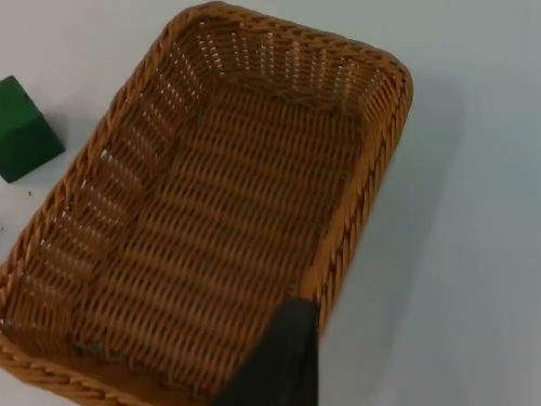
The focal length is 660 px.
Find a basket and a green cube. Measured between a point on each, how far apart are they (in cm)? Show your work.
Basket: at (375, 166), depth ≈ 44.2 cm
Green cube: at (24, 143), depth ≈ 48.5 cm
Offset in the image plane ≈ 25.5 cm
Depth offset = 48.5 - 44.2 = 4.3 cm
Straight-line distance = √(offset in the image plane² + depth offset²) = √(25.5² + 4.3²) = 25.9 cm
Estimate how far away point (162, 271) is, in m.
0.46
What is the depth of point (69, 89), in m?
0.55
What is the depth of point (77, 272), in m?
0.44
